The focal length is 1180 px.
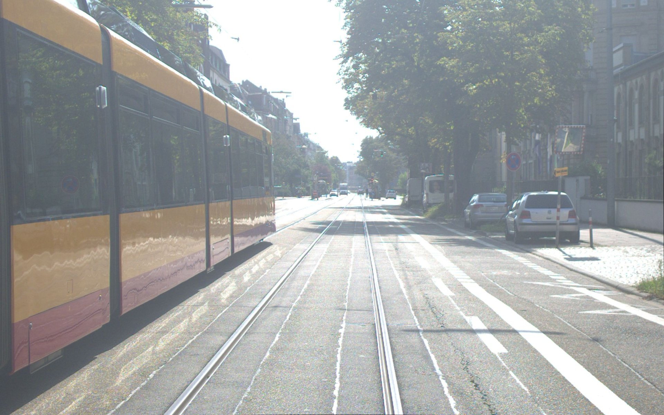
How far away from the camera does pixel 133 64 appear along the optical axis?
11547 millimetres

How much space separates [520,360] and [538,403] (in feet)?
6.62

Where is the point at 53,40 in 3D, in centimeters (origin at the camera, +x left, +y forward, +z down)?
(203, 870, -118)

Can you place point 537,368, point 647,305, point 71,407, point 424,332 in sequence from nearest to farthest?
point 71,407, point 537,368, point 424,332, point 647,305

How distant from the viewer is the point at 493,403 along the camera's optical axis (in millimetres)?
8183

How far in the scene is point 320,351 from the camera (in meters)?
10.7

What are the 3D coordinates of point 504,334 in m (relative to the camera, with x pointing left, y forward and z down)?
(-1.77, 12.07, 1.33)

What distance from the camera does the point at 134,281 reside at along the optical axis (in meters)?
11.3

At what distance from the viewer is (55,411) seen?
7.88m

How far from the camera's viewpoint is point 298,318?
13.4 meters

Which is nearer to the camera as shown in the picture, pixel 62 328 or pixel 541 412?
pixel 541 412

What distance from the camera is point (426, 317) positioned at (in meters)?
13.8

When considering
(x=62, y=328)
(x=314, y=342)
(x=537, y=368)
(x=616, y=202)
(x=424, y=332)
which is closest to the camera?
(x=62, y=328)

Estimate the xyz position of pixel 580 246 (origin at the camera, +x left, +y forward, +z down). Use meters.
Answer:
(-6.38, 30.12, 1.10)

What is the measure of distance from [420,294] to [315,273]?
365 cm

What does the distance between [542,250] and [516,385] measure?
20744 millimetres

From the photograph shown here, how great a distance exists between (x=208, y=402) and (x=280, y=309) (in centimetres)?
621

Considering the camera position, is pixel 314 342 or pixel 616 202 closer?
pixel 314 342

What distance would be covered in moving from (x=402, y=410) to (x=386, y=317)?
18.3 feet

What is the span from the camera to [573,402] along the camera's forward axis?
843 centimetres

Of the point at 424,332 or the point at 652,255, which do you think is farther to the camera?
the point at 652,255

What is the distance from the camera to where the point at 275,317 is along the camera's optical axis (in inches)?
531

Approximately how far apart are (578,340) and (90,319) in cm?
507
